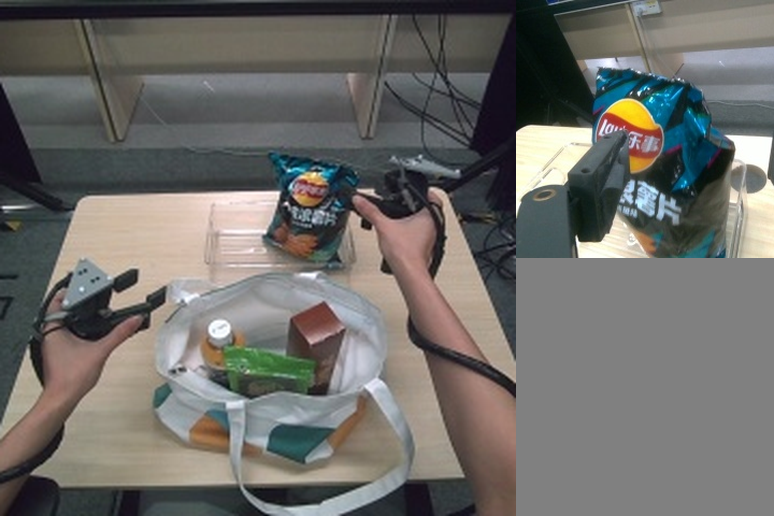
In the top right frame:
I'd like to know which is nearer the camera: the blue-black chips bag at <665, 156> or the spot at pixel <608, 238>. I'd say the blue-black chips bag at <665, 156>.
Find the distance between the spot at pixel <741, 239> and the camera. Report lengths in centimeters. Approximately 24.6 centimeters.
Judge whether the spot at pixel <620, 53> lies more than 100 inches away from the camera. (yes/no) No
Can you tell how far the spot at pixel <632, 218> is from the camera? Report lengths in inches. Estimated at 7.6 inches.
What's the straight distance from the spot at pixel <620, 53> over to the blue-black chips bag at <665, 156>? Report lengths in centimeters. About 158.4 centimeters apart.
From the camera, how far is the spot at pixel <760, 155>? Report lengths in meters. About 0.323 meters.
